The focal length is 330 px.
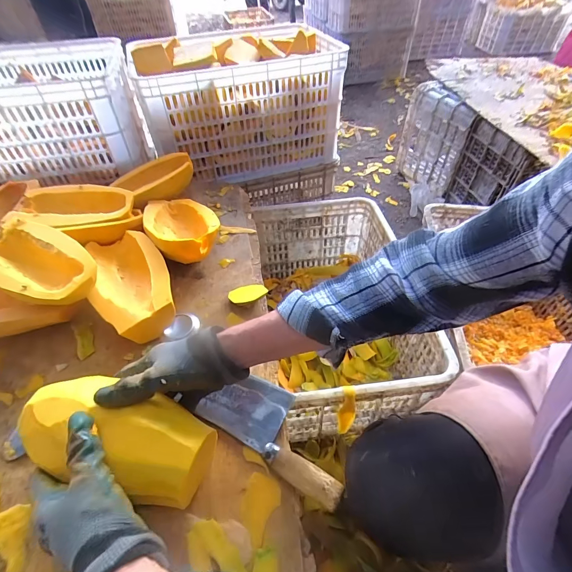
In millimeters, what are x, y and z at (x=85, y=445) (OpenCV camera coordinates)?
(-178, 141, 295)

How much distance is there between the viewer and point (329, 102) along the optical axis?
2.939 feet

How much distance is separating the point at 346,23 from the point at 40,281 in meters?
2.697

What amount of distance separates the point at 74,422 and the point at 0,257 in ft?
1.156

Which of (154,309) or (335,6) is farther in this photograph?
(335,6)

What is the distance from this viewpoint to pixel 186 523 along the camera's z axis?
1.156 ft

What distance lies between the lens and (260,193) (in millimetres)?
1034

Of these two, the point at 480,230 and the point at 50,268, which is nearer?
the point at 480,230

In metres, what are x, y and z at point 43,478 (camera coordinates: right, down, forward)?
(-0.230, 0.183, 0.315)

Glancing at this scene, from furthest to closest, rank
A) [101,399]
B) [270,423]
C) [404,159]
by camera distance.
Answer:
[404,159]
[270,423]
[101,399]

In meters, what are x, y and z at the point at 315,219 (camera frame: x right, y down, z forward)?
(0.080, -0.181, 0.899)

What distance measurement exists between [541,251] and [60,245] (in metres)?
0.602

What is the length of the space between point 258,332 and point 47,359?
0.354 meters

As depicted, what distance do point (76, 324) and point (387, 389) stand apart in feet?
1.617

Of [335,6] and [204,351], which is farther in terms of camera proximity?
[335,6]

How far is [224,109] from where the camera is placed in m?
0.818

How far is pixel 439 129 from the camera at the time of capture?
1234 mm

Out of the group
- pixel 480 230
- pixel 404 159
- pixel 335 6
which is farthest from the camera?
pixel 335 6

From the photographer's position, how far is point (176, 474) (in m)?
0.319

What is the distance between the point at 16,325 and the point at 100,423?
0.275 m

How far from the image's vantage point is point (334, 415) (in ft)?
1.945

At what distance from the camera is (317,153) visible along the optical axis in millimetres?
981

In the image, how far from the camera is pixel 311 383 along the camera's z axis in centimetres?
72.9
